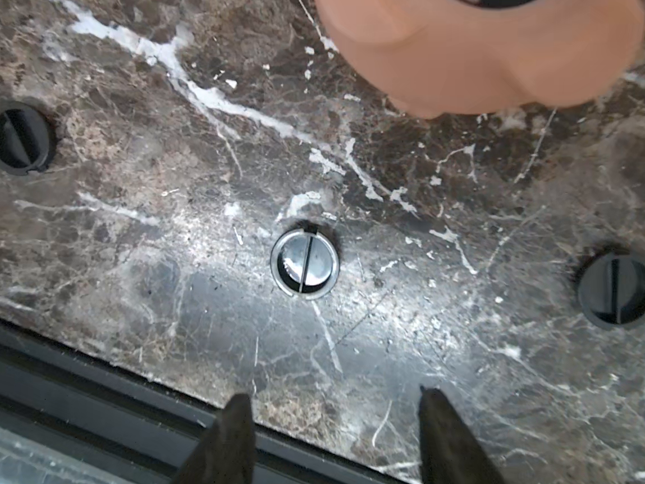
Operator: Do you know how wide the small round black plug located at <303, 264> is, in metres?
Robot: 0.036 m
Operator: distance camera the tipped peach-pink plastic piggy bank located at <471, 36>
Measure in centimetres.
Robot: 9.2 cm
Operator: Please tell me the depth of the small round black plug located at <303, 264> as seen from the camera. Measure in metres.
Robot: 0.197 m
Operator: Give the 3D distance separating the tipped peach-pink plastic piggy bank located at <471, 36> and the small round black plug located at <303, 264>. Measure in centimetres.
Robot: 13.5 cm
